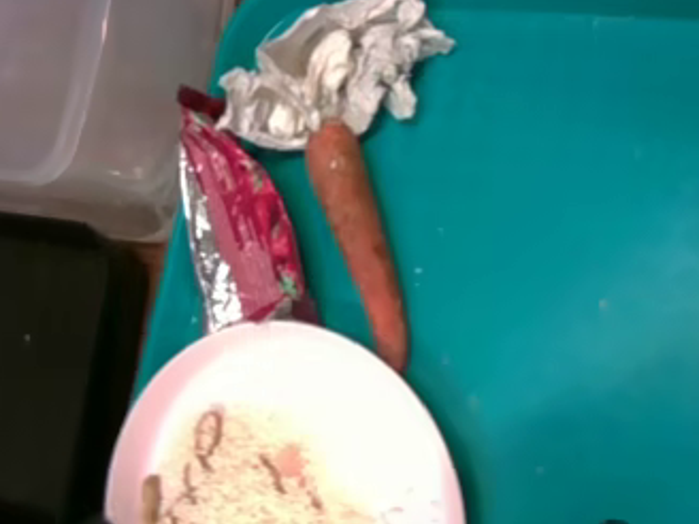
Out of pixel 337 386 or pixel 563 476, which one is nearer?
pixel 563 476

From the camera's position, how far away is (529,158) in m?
0.318

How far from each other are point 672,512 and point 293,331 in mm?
178

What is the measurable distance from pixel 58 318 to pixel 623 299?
30.8 centimetres

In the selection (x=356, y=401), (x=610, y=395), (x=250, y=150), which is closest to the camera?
(x=610, y=395)

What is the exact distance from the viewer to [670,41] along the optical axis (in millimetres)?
304

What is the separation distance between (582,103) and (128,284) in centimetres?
24.5

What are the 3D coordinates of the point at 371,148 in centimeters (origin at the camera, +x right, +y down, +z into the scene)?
(1.1, -5.6, 34.7)

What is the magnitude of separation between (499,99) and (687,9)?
0.280ft

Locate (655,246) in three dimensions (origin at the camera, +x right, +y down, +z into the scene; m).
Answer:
(0.129, -0.007, 0.292)

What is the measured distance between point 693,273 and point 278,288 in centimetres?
17.8

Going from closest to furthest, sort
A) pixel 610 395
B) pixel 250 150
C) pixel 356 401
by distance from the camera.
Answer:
pixel 610 395 < pixel 356 401 < pixel 250 150

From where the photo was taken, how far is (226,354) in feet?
1.120

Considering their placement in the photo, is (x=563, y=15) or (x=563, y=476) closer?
(x=563, y=476)

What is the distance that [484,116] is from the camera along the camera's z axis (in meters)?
0.329

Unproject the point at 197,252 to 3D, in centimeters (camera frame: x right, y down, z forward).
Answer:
(-7.7, -0.4, 35.2)

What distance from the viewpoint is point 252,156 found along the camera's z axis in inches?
13.27

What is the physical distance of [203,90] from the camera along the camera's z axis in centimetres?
37.3

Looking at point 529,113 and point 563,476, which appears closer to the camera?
point 563,476

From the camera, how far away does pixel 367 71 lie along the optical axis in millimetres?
325

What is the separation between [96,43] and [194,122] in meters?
0.058

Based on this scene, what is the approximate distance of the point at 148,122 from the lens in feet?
1.113

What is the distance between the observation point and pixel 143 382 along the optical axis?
1.191 feet
